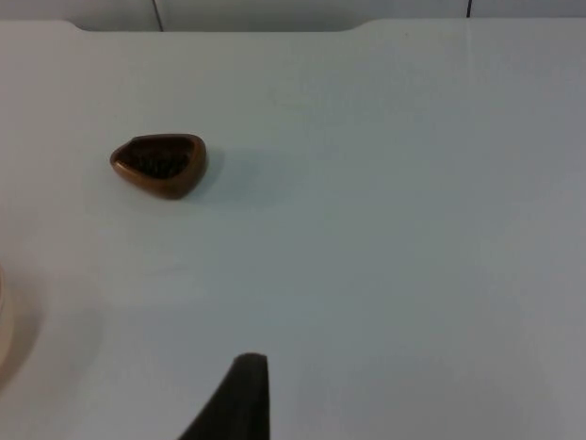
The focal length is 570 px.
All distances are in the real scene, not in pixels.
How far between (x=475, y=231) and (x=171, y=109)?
35.0 cm

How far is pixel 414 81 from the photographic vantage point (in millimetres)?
638

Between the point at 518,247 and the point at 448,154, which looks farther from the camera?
the point at 448,154

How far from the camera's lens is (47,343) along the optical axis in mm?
451

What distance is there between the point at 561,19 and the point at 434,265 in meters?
0.408

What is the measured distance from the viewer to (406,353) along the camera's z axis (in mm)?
419

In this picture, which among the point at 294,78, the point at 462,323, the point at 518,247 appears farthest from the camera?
the point at 294,78

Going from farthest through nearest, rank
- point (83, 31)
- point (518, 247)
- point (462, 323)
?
point (83, 31) → point (518, 247) → point (462, 323)

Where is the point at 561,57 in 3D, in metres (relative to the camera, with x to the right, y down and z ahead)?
(0.295, -0.178, 0.644)

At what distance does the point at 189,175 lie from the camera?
0.537 meters

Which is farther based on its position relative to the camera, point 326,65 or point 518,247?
point 326,65

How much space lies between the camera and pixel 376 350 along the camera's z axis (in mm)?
423

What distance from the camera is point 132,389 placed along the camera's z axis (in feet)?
1.371

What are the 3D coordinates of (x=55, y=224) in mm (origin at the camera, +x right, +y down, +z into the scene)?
(-220, 5, 536)

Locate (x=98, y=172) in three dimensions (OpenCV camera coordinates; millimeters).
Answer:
(-194, -47, 579)

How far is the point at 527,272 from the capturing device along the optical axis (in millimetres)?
458

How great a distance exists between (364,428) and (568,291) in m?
0.193

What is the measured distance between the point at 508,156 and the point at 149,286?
1.146 ft

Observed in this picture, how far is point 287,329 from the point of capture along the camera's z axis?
44.1 centimetres

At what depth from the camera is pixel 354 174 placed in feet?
1.799

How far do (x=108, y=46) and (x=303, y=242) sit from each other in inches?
16.31

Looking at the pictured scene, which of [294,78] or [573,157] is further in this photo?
[294,78]

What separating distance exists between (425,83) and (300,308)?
1.039ft
